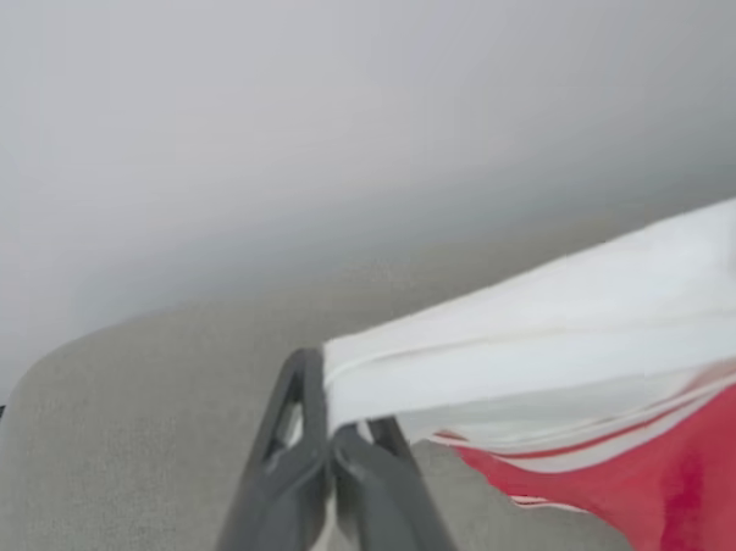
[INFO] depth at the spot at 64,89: 18.8 inches
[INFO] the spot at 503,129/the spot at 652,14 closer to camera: the spot at 652,14
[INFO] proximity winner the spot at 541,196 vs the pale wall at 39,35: the pale wall at 39,35
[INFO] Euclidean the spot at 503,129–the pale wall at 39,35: 15.3 inches
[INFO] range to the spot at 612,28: 18.6 inches
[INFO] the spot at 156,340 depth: 19.3 inches
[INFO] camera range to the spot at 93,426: 17.9 inches
